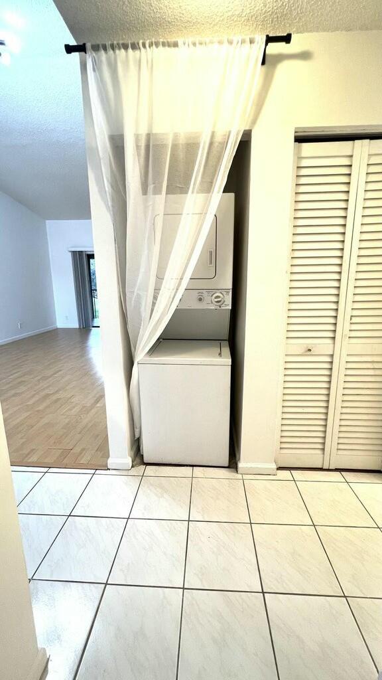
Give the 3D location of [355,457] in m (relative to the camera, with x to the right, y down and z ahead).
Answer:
(1.08, 0.77, 1.82)

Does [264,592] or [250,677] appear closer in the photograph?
[250,677]

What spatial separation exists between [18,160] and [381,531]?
615 centimetres

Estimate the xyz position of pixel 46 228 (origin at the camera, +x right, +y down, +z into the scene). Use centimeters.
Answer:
(-362, -279, 694)

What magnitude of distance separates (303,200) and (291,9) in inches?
30.7

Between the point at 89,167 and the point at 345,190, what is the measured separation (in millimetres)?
1403

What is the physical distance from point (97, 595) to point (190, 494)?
2.13ft

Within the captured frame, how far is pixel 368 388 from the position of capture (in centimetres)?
172

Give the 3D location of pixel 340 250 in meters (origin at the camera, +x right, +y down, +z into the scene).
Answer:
(0.85, -0.51, 1.59)

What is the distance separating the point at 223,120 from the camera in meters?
1.36

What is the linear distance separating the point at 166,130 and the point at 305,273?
1.06 metres

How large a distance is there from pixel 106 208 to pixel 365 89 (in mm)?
1436

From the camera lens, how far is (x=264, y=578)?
3.81 feet

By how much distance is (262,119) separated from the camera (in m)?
1.44

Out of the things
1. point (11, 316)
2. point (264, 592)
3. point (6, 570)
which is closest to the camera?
point (6, 570)

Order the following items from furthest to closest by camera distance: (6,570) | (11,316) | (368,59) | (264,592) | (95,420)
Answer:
(11,316) → (95,420) → (368,59) → (264,592) → (6,570)

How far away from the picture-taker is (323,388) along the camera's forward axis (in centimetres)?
174

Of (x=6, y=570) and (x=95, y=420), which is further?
(x=95, y=420)

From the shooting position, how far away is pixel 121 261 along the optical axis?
1.64m

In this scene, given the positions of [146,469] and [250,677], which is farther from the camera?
[146,469]

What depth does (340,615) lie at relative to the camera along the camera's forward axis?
40.8 inches

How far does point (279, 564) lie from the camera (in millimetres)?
1222

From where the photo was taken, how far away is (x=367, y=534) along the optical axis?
137 cm
